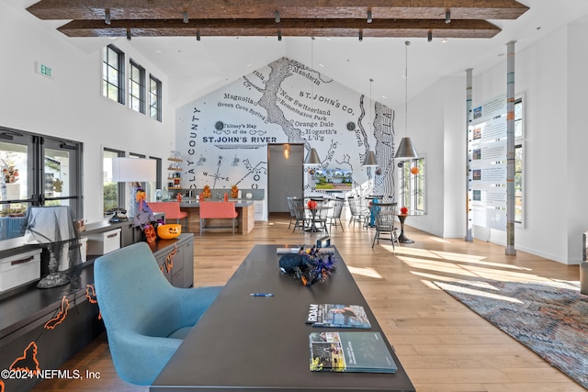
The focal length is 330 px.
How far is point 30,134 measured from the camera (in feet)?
15.8

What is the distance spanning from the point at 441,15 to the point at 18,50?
18.8 feet

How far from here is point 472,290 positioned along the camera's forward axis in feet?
12.9

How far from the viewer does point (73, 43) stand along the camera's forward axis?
5629 mm

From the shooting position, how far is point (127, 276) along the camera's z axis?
1.63 meters

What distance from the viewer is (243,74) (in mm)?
10820

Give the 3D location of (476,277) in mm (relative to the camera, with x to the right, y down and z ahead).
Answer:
(2453, 1100, 4473)

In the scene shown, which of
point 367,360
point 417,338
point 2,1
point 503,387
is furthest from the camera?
point 2,1

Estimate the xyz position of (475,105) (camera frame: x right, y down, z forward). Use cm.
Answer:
(408, -205, 748)

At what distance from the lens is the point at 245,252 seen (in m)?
6.12

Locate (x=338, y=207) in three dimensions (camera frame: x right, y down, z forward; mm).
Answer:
(1265, 313, 9438)

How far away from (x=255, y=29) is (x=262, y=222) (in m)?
6.51

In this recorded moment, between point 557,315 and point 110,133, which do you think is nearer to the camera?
point 557,315

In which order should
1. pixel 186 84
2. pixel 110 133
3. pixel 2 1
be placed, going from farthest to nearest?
pixel 186 84 > pixel 110 133 > pixel 2 1

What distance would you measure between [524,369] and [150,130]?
359 inches

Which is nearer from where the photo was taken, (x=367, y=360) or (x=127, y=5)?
(x=367, y=360)

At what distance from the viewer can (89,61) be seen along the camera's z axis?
6.18 meters

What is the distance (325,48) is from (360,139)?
10.6 feet

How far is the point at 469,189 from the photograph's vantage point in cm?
729

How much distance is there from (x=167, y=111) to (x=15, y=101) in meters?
6.01

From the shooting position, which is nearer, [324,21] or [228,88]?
[324,21]

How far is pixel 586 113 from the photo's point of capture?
511 cm

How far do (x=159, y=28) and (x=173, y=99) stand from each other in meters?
5.57
